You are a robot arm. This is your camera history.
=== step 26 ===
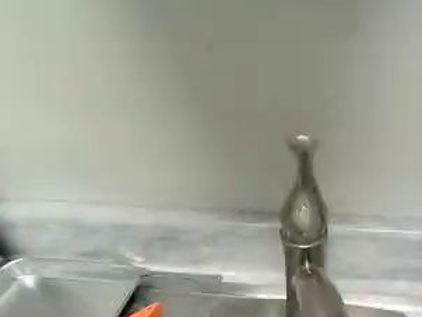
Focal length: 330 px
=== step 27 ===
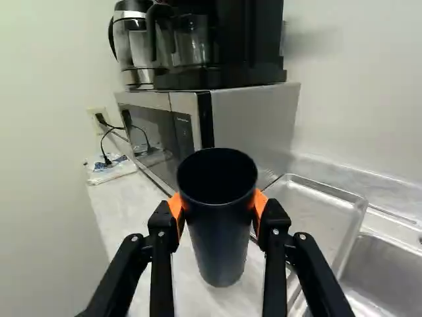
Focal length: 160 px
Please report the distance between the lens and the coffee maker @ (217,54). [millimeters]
Relative to the camera, the coffee maker @ (217,54) sits at a depth of 383 mm.
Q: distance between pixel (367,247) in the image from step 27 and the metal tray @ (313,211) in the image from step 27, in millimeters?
Pixel (367,247) in the image from step 27 and the metal tray @ (313,211) in the image from step 27 are 129 mm apart.
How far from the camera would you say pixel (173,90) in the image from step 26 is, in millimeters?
The scene depth at pixel (173,90) in the image from step 26 is 403 mm.
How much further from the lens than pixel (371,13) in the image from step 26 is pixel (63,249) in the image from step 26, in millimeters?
Along the optical axis, pixel (63,249) in the image from step 26 is offset behind pixel (371,13) in the image from step 26 by 270 mm.
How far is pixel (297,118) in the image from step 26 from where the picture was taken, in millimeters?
The camera is separated from pixel (297,118) in the image from step 26 by 367 mm.
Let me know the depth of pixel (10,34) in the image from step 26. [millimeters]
Judging by eye, pixel (10,34) in the image from step 26 is 437 mm from the camera.
